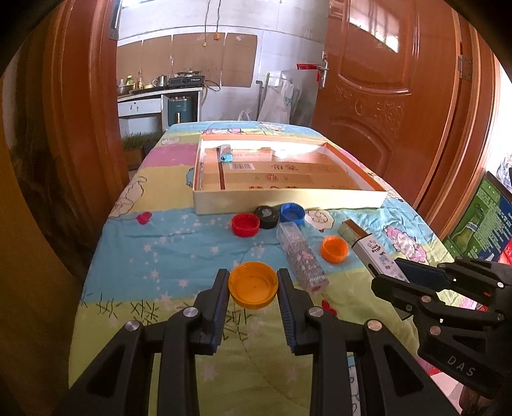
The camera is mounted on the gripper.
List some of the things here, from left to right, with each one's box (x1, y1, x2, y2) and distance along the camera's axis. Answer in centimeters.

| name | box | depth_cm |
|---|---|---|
| black gas stove | [168, 71, 205, 89] | 121.0 |
| shallow cardboard box | [193, 134, 386, 215] | 25.9 |
| red bottle cap | [231, 213, 260, 237] | 21.8 |
| black bottle cap | [254, 206, 279, 229] | 22.4 |
| white plastic bag | [258, 80, 293, 124] | 135.3 |
| clear plastic tube | [277, 222, 329, 293] | 17.1 |
| blue bottle cap | [280, 203, 305, 226] | 24.1 |
| orange bottle cap | [320, 236, 349, 264] | 20.0 |

